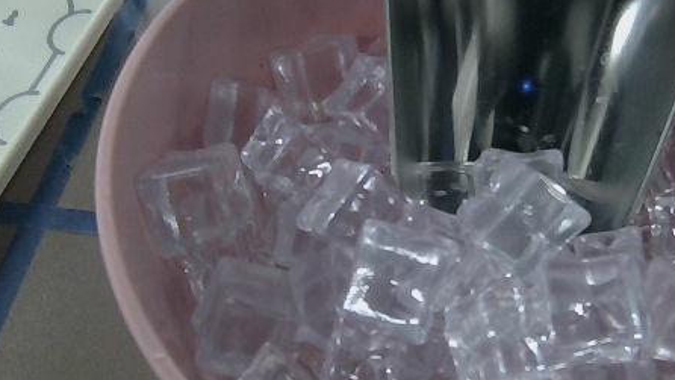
the ice located at (244,311) span across	24 millimetres
the ice located at (244,311) z distance from camera	176 millimetres
